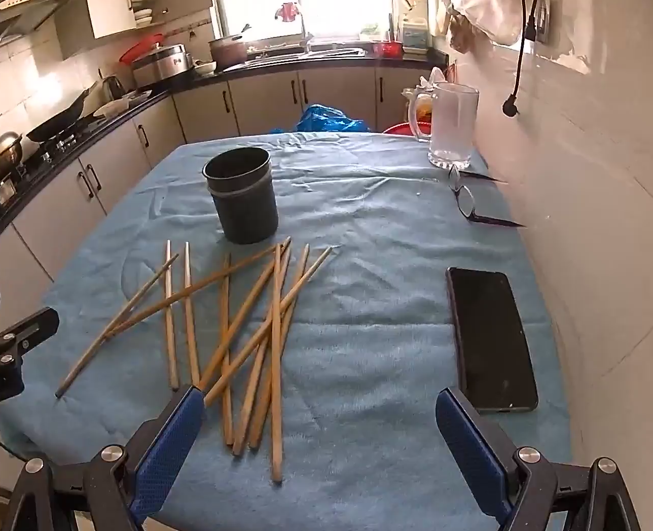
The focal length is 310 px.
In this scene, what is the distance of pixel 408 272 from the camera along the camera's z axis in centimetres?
33.3

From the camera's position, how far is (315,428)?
21.8 centimetres

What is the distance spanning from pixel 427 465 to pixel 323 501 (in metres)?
0.082

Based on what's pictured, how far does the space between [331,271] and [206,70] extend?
1.741 m

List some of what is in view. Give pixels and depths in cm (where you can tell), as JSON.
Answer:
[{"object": "black phone", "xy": [491, 340], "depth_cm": 25.6}, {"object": "glass jug", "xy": [452, 124]}, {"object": "table", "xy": [376, 509], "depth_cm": 16.7}]

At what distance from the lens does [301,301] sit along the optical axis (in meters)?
0.314

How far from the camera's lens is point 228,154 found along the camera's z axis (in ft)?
1.196

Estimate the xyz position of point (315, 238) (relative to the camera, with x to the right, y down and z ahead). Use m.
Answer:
(-0.014, -0.033, 0.385)

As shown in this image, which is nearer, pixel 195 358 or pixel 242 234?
pixel 195 358

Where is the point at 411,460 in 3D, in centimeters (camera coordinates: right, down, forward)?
(6.5, 14.4, 19.3)

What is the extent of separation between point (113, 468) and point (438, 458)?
218 millimetres

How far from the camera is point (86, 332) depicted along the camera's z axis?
0.968 ft

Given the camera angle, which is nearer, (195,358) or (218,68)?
(195,358)

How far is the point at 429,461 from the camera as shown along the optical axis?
0.626ft

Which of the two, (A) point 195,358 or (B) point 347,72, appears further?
(B) point 347,72

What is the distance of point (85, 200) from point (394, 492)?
1.338 meters

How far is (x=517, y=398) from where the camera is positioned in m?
0.210

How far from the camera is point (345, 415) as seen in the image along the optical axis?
0.224 metres
